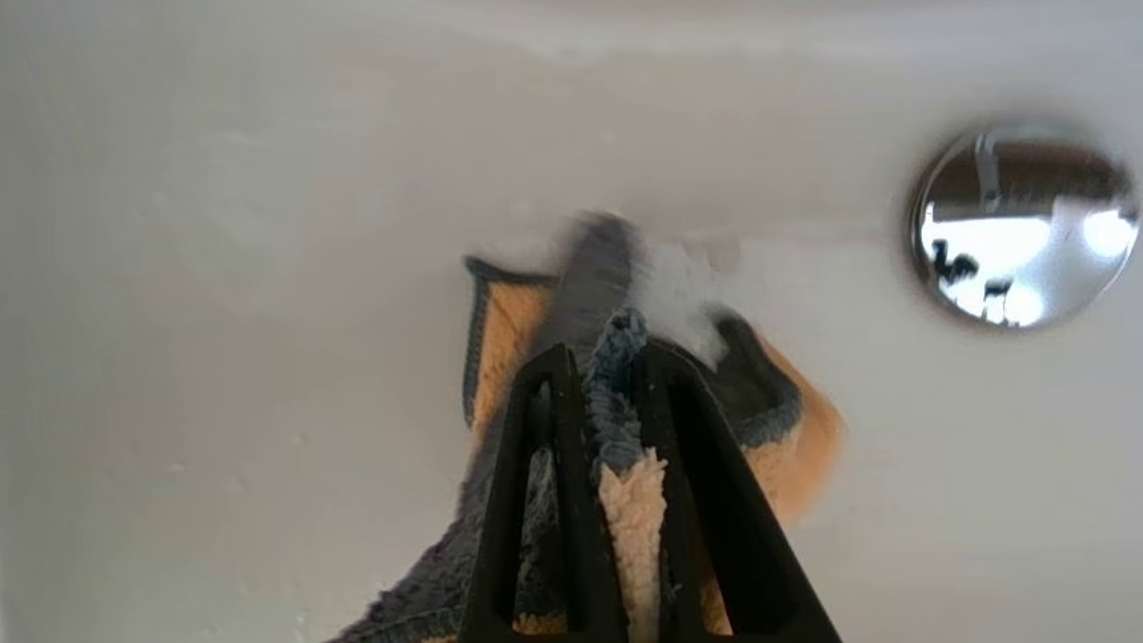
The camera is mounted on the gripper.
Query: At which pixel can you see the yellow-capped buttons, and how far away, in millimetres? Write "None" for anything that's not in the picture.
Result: None
